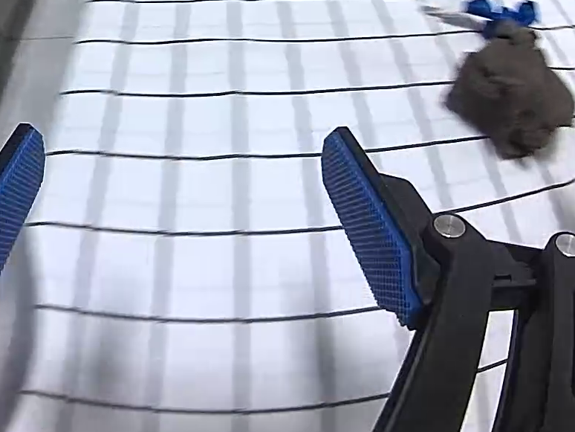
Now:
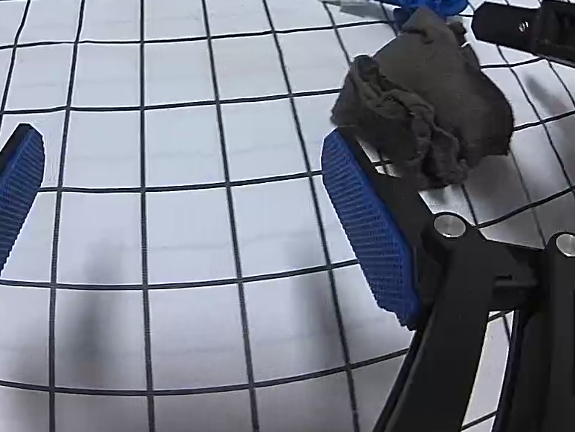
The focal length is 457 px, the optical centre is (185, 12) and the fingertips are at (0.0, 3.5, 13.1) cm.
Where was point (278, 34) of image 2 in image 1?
[395, 38]
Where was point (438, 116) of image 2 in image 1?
[527, 94]
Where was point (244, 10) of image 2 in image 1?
[366, 18]
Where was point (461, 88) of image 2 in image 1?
[540, 78]
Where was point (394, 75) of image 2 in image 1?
[493, 67]
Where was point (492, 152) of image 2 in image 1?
[562, 124]
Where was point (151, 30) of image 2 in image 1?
[293, 32]
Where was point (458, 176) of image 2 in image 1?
[540, 142]
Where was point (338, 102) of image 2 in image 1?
[450, 89]
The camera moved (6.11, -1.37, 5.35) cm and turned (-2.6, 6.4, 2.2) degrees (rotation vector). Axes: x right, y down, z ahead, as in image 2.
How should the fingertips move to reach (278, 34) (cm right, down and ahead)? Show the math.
In image 1: (395, 38)
Lens distortion: too large to triangulate
Depth by eye ≈ 26.7 cm
Right of the camera = (x - centre x) × depth / focal length = (278 - 185) × 26.7 / 457 = 5.4 cm
Down from the camera = (y - centre y) × depth / focal length = (34 - 12) × 26.7 / 457 = 1.3 cm
From the fingertips = (right, down, depth) - fingertips = (5.4, 1.3, 26.7) - (0.0, 3.5, 13.1) = (5.4, -2.2, 13.6) cm
Between the fingers? no
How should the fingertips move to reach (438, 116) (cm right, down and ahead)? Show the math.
In image 1: (527, 94)
Lens distortion: too large to triangulate
Depth by eye ≈ 17.7 cm
Right of the camera ≈ 11.2 cm
Down from the camera ≈ 4.6 cm
From the fingertips = (right, down, depth) - fingertips = (11.2, 4.6, 17.7) - (0.0, 3.5, 13.1) = (11.2, 1.1, 4.6) cm
Between the fingers? no
